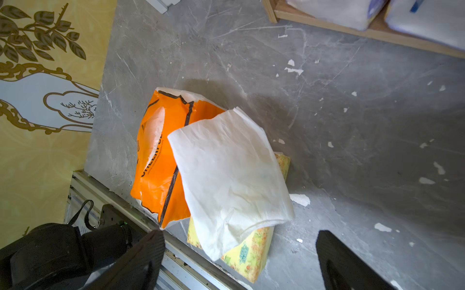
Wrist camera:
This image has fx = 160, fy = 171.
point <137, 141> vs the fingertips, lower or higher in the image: higher
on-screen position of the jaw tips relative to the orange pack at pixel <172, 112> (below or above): below
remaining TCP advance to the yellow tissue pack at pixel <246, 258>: 3.4 cm
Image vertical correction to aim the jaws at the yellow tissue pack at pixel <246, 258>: down
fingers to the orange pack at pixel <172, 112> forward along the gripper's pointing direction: 13.0 cm
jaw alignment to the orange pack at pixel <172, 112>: 8.1 cm to the left / 3.4 cm up
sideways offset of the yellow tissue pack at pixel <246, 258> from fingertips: 0.7 cm to the right
